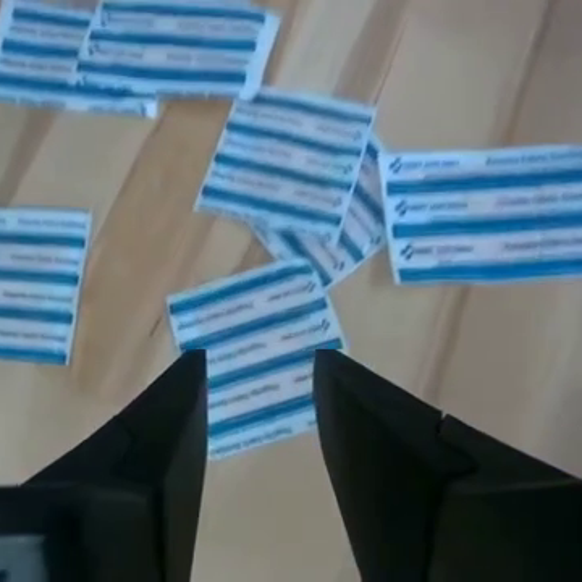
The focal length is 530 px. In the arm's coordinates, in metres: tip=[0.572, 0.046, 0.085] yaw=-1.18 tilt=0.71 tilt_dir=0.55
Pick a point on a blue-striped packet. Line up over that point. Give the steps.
Blue-striped packet: pixel (503, 215)
Where the gripper would land: (281, 417)
Gap right in the image ≈ 0.088 m
Gap up in the image ≈ 0.075 m
Image right, in the arm's axes = (cos(yaw), sin(yaw)) = (cos(-1.18), sin(-1.18)) = (0.381, -0.925)
Image up, in the arm's axes = (-sin(yaw), cos(yaw)) = (0.925, 0.381)
Move = gap right × image right + gap up × image up = 0.088 × (0.381, -0.925) + 0.075 × (0.925, 0.381) = (0.103, -0.053) m
Goal = tip + move = (0.572, 0.046) + (0.103, -0.053) = (0.675, -0.007) m
Distance to move = √(0.103² + (-0.053)²) = 0.116 m
Lined up already (within 0.02 m)? 0.116 ≥ 0.02, so no
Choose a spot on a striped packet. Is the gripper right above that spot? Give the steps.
Striped packet: pixel (254, 317)
Where the gripper would land: (281, 417)
Gap right in the image ≈ -0.009 m
Gap up in the image ≈ 0.037 m
Image right, in the arm's axes = (cos(yaw), sin(yaw)) = (cos(-1.18), sin(-1.18)) = (0.381, -0.925)
Image up, in the arm's axes = (-sin(yaw), cos(yaw)) = (0.925, 0.381)
Move = gap right × image right + gap up × image up = -0.009 × (0.381, -0.925) + 0.037 × (0.925, 0.381) = (0.031, 0.022) m
Goal = tip + move = (0.572, 0.046) + (0.031, 0.022) = (0.603, 0.068) m
Distance to move = √(0.031² + 0.022²) = 0.038 m
Lined up (within 0.02 m)? 0.038 ≥ 0.02, so no
